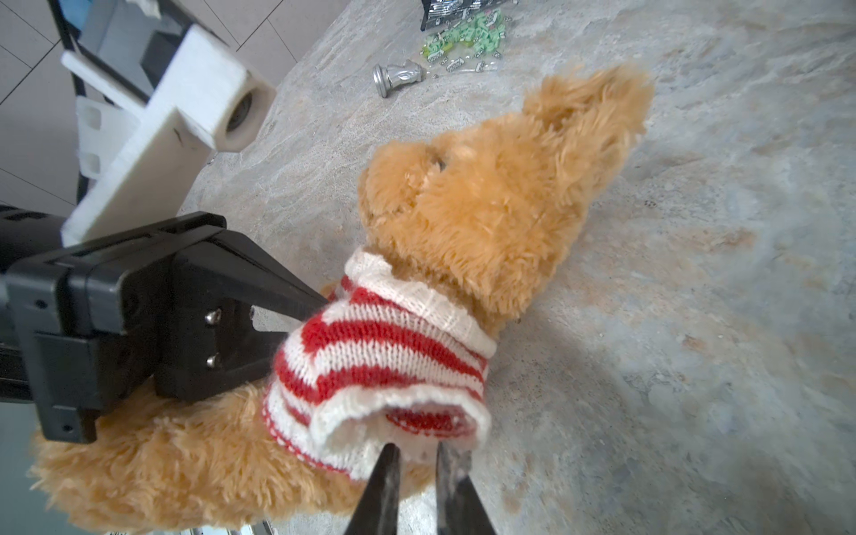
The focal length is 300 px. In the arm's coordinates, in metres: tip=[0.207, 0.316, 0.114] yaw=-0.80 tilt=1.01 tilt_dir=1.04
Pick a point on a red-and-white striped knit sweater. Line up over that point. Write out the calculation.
Red-and-white striped knit sweater: pixel (381, 368)
Going straight down, the gripper lands at: (477, 458)
Gap right in the image: about -0.006 m
Gap up in the image: about 0.025 m
Image right, in the arm's axes = (cos(yaw), sin(yaw)) = (cos(-0.80), sin(-0.80)) = (0.697, -0.717)
Image up, in the arm's axes = (-sin(yaw), cos(yaw)) = (0.717, 0.697)
Move = gap right * image right + gap up * image up = -0.006 * (0.697, -0.717) + 0.025 * (0.717, 0.697) = (0.014, 0.022) m
Target = tip + move = (0.207, 0.316) + (0.014, 0.022) = (0.221, 0.338) m
Distance to move = sqrt(0.014^2 + 0.022^2) = 0.026 m
Lined up before moving (within 0.02 m)? 0.026 >= 0.02, so no
